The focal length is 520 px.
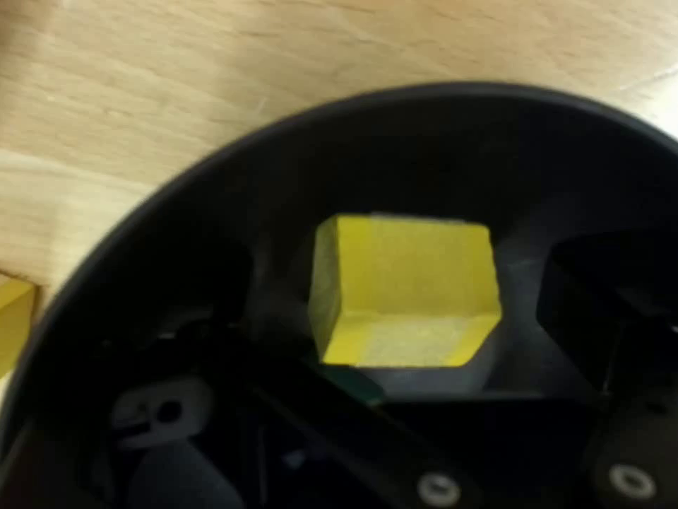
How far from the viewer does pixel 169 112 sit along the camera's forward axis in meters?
0.142

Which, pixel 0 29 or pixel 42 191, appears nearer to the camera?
pixel 0 29

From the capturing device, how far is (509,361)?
18.0 centimetres

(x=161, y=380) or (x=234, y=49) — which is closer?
(x=161, y=380)

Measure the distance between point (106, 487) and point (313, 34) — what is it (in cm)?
11.1

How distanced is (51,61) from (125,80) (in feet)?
0.064

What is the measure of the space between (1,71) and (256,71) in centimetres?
6.9

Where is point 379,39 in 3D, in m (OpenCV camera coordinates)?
(0.010, -0.055, 0.134)

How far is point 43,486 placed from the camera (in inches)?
2.84

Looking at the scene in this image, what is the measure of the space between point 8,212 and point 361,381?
127 mm

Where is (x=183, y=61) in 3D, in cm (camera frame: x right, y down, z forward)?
(-4.1, -5.1, 13.6)

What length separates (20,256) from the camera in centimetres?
16.4

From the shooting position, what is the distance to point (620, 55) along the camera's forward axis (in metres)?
0.137

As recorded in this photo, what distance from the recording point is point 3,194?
153 mm

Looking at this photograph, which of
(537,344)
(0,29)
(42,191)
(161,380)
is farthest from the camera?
(537,344)

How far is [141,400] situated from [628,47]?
14.4cm

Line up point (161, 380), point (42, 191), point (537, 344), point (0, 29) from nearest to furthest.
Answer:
point (161, 380)
point (0, 29)
point (42, 191)
point (537, 344)

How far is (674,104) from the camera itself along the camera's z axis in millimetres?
143

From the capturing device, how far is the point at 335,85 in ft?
0.458

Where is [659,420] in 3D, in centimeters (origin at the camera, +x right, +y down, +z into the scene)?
(5.0, 2.6, 8.3)

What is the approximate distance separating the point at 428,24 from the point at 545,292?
8.5 cm

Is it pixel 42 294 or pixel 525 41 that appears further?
pixel 42 294

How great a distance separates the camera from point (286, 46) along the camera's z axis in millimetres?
134
